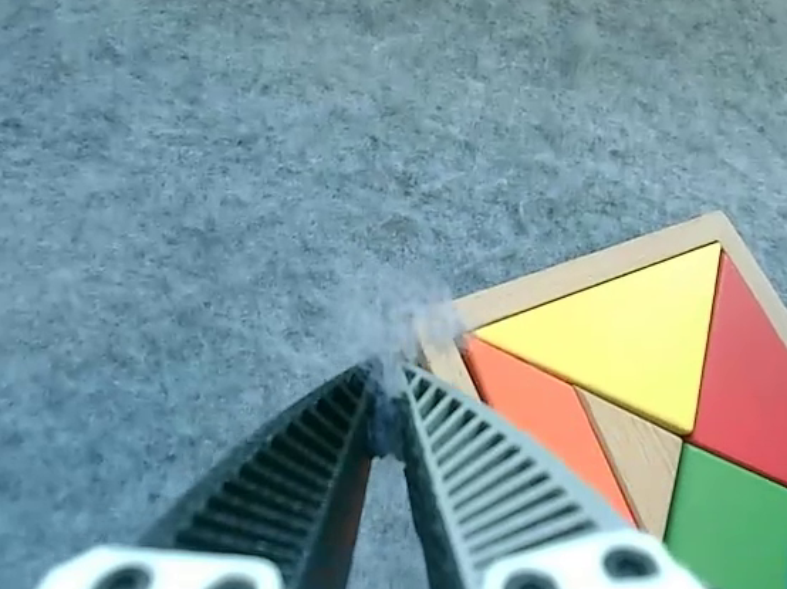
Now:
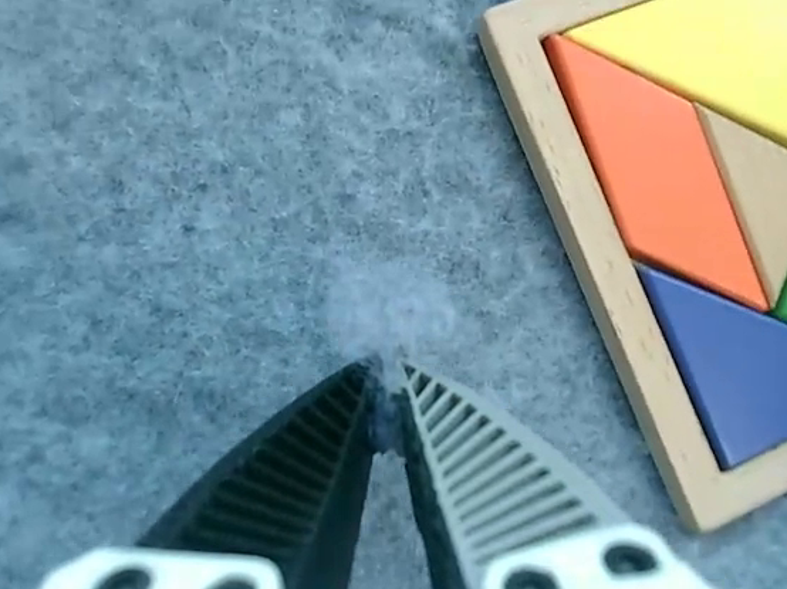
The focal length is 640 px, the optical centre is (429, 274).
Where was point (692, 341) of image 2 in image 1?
out of view
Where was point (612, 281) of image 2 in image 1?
hidden
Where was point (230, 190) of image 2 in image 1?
[190, 464]
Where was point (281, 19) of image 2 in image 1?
[247, 319]
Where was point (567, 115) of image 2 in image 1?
[476, 396]
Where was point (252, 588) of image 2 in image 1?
on the gripper
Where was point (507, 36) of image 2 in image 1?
[427, 334]
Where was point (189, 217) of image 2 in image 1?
[150, 490]
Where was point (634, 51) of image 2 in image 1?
[525, 346]
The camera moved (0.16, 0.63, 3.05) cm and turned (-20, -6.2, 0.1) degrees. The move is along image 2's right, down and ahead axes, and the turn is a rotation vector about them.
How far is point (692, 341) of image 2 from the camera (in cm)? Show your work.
Match in image 1: out of view, so can't triangulate
Depth ≈ 13.1 cm
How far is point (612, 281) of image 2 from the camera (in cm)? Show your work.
Match in image 1: hidden, so can't triangulate
Depth ≈ 12.9 cm
